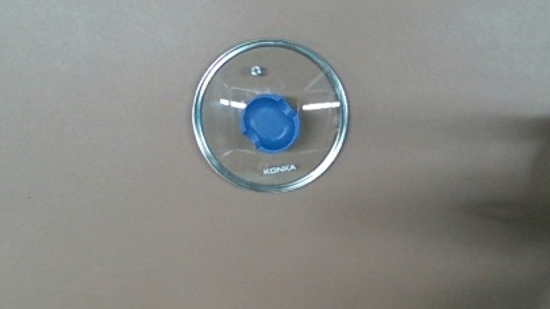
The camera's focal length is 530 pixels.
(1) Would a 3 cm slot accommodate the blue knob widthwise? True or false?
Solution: false
